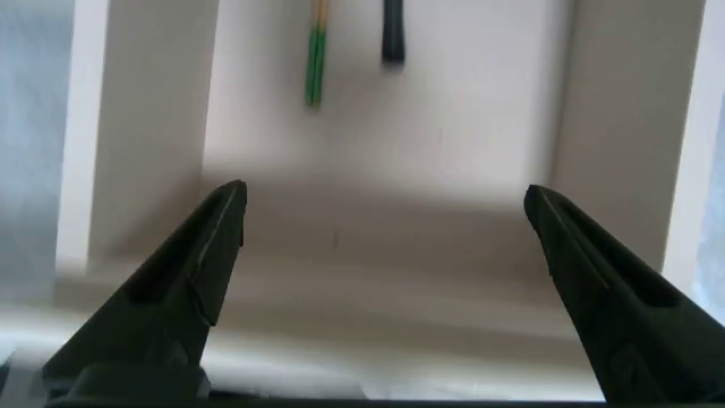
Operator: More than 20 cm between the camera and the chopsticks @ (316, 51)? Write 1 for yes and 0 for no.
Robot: 1
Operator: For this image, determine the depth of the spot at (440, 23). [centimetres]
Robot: 33.9 cm
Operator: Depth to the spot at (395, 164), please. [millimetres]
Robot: 349 mm
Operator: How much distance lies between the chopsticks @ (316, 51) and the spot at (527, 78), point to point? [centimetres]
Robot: 19.1 cm
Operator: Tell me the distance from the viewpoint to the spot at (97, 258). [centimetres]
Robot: 21.2 cm
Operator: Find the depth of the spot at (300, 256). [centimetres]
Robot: 34.9 cm
